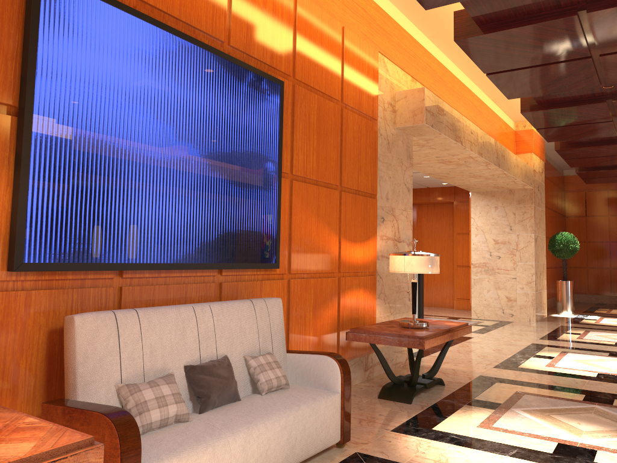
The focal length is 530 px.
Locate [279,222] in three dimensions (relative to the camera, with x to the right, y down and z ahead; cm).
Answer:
(-22, 10, 405)

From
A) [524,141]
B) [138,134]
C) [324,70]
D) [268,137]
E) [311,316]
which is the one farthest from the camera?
[524,141]

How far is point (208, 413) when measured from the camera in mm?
2777

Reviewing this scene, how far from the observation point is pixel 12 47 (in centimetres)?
246

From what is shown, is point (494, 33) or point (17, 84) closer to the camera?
point (17, 84)

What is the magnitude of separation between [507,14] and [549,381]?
11.9ft

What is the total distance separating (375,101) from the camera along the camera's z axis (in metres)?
5.64

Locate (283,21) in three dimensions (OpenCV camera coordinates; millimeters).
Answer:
(-201, -1513, 4283)

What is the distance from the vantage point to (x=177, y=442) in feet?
7.81

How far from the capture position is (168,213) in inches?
124

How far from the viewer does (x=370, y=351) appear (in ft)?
17.8

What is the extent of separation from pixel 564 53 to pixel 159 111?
4.16 metres

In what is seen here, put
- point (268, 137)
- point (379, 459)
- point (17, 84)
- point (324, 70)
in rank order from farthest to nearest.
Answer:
point (324, 70) → point (268, 137) → point (379, 459) → point (17, 84)

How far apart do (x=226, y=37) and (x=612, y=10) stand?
10.3 feet

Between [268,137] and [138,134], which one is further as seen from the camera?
[268,137]

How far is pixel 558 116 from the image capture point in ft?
24.8

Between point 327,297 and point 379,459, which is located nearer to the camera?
point 379,459

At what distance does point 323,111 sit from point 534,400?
3164mm

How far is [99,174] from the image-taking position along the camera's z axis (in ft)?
9.08

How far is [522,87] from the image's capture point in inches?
250

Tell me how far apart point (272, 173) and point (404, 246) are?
275 centimetres

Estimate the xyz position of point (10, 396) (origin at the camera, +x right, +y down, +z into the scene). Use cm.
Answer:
(-134, 84, 241)

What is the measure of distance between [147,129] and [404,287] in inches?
159
